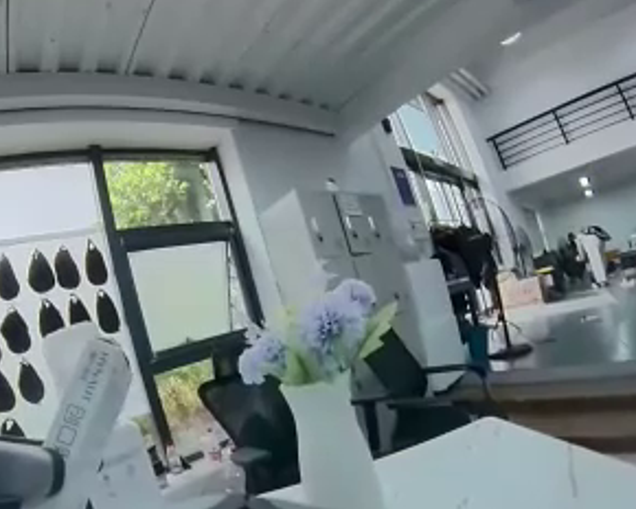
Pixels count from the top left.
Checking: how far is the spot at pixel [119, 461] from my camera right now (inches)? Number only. 40.0
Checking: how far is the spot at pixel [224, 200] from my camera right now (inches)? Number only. 100.1
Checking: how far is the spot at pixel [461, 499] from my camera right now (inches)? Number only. 17.1
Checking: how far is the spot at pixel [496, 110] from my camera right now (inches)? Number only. 282.8
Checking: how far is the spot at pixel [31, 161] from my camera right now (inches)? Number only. 66.8
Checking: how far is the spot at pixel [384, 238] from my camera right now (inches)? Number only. 98.0
